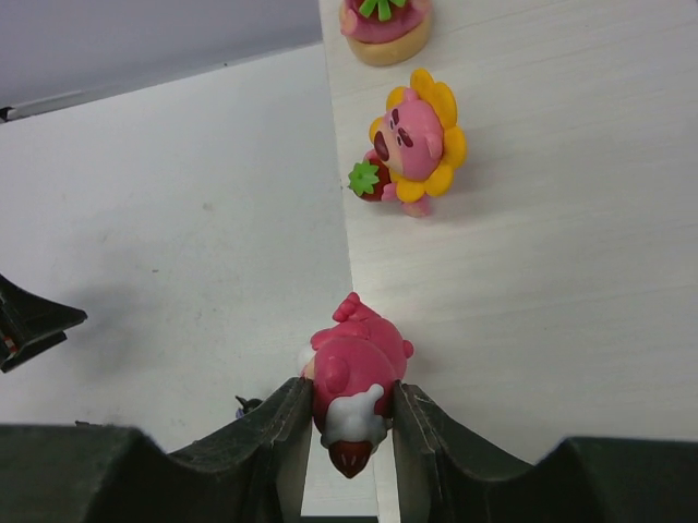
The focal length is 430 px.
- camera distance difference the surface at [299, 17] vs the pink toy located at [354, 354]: 52cm.
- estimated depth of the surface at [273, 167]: 63cm.
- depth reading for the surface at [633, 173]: 19cm.
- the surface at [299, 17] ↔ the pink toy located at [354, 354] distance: 66cm.
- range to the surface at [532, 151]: 20cm.
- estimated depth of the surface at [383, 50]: 22cm.
